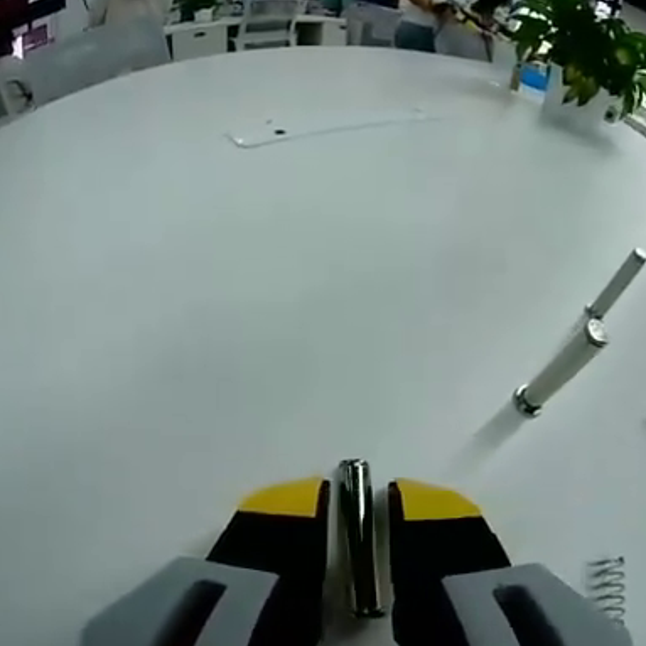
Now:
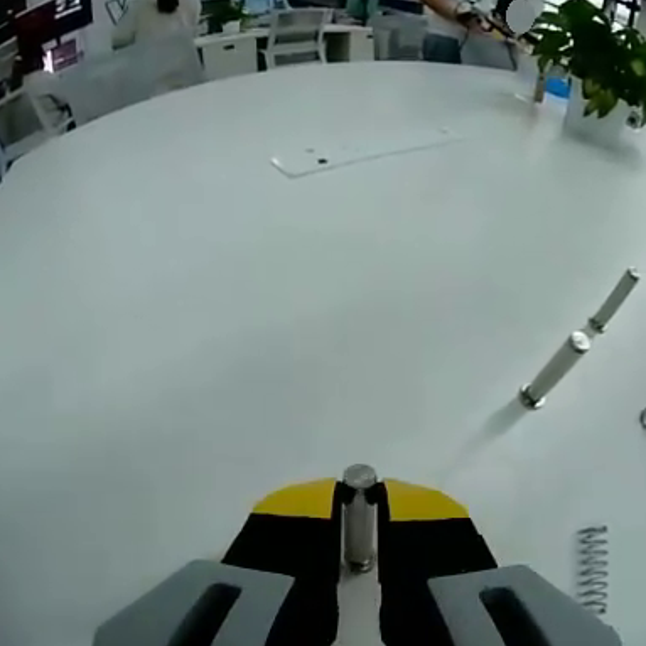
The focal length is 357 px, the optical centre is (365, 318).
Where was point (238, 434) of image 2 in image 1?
[163, 453]
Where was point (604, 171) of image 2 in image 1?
[584, 159]
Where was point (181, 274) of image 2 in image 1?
[111, 255]
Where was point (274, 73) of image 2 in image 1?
[239, 54]
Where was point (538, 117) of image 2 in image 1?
[514, 103]
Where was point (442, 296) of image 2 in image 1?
[417, 279]
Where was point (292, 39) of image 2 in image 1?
[264, 28]
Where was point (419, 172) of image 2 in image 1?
[388, 148]
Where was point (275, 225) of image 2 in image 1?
[223, 199]
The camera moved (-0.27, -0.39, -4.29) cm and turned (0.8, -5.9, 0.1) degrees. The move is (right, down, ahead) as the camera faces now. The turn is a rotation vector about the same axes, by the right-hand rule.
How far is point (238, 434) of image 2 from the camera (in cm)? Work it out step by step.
Same point in image 1: (163, 453)
Lens distortion: too large to triangulate
Estimated depth: about 16.9 cm
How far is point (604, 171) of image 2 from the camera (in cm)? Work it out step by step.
Same point in image 1: (584, 159)
Lens distortion: too large to triangulate
Estimated depth: about 47.4 cm
